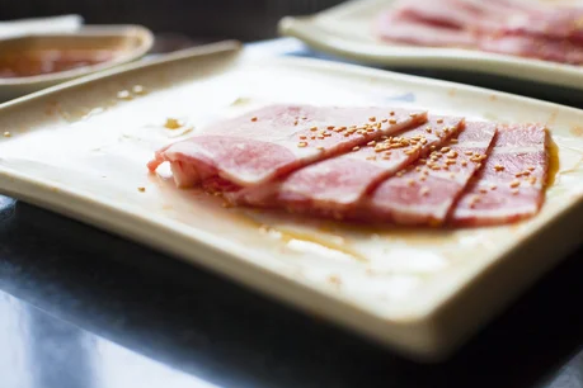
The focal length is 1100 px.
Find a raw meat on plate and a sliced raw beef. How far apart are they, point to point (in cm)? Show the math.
Raw meat on plate: at (276, 142), depth ≈ 33.2 cm
Sliced raw beef: at (548, 31), depth ≈ 43.7 cm
Gap in the image plane ≈ 10.8 cm
Depth gap = 43.7 - 33.2 = 10.5 cm
Distance = sqrt(gap in the image plane^2 + depth gap^2) = sqrt(10.8^2 + 10.5^2) = 15.1 cm
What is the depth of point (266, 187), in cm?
31.5
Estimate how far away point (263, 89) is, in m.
0.387
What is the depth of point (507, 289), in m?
0.279
